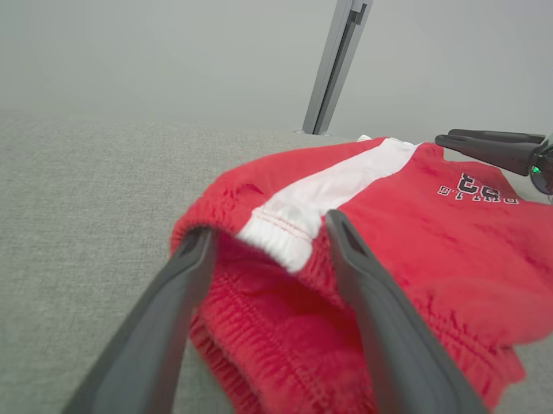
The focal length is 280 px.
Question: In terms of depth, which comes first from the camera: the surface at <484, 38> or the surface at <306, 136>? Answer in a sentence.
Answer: Weighing the surface at <484, 38> against the surface at <306, 136> for camera distance, the nearer is the surface at <306, 136>.

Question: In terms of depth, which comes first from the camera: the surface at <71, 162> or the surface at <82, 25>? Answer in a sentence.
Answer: Weighing the surface at <71, 162> against the surface at <82, 25> for camera distance, the nearer is the surface at <71, 162>.

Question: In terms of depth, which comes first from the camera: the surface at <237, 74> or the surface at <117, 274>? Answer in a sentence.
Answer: Weighing the surface at <237, 74> against the surface at <117, 274> for camera distance, the nearer is the surface at <117, 274>.

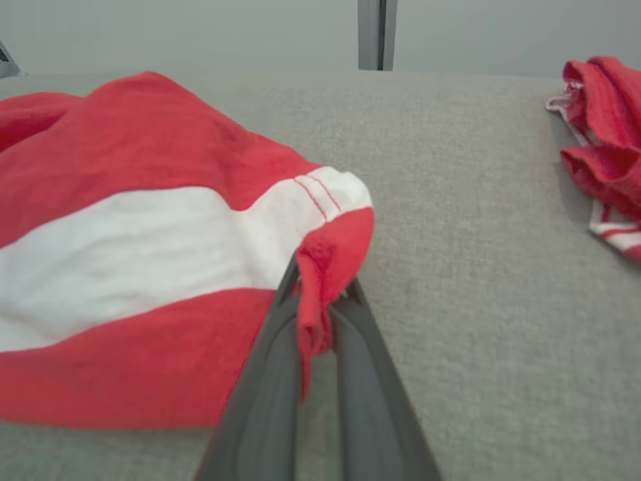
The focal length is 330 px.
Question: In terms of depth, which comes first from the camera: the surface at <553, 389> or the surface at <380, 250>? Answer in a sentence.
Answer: Weighing the surface at <553, 389> against the surface at <380, 250> for camera distance, the nearer is the surface at <553, 389>.

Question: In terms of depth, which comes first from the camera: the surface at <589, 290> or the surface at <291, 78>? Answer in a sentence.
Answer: Weighing the surface at <589, 290> against the surface at <291, 78> for camera distance, the nearer is the surface at <589, 290>.

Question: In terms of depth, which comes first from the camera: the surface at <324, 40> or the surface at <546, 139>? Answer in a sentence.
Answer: Weighing the surface at <324, 40> against the surface at <546, 139> for camera distance, the nearer is the surface at <546, 139>.

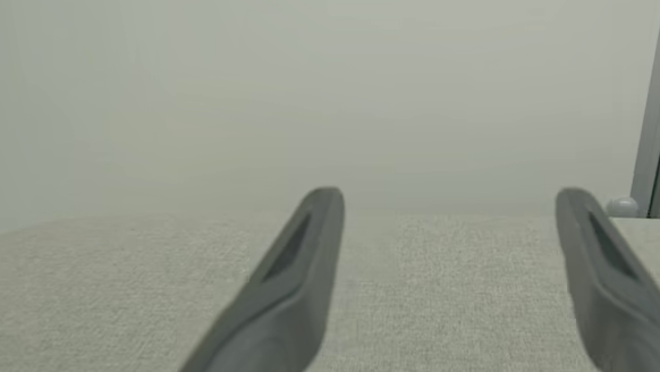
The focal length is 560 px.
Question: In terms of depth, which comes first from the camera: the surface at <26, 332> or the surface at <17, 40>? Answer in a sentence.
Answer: Weighing the surface at <26, 332> against the surface at <17, 40> for camera distance, the nearer is the surface at <26, 332>.

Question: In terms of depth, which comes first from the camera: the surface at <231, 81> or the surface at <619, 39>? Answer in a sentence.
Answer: Weighing the surface at <231, 81> against the surface at <619, 39> for camera distance, the nearer is the surface at <619, 39>.

